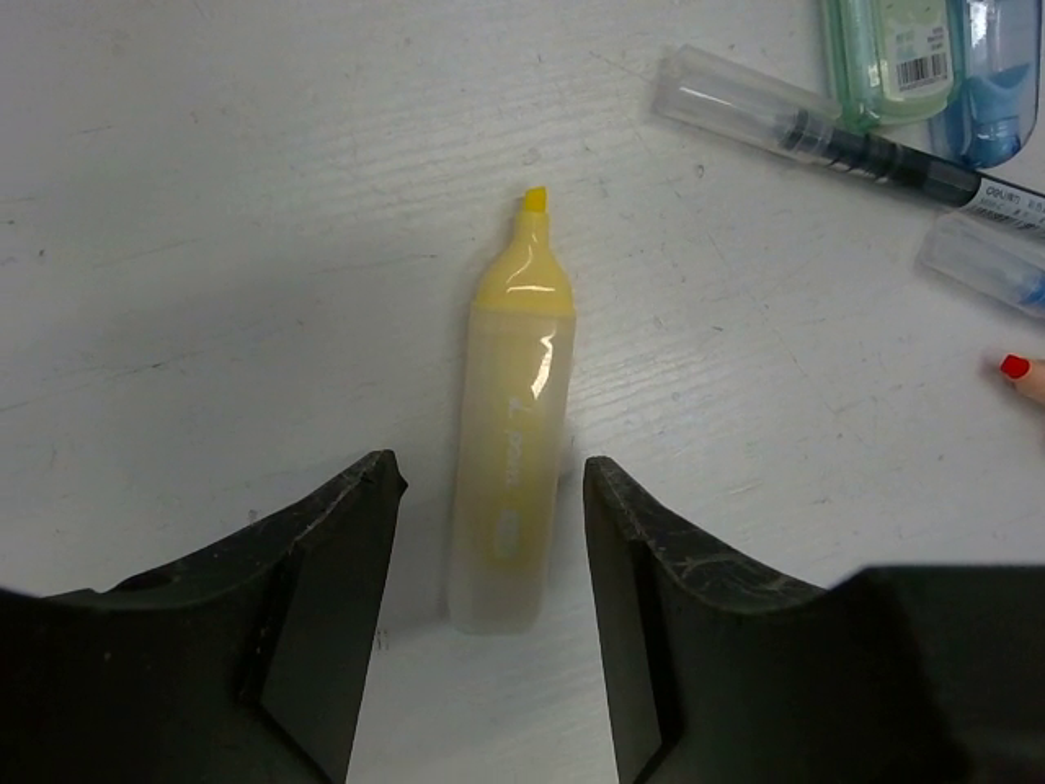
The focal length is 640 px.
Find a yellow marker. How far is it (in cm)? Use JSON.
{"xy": [524, 317], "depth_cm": 13.9}
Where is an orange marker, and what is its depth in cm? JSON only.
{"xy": [1021, 371], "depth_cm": 17.2}
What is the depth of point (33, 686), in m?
0.04
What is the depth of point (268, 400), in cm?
14.4
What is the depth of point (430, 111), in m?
0.14
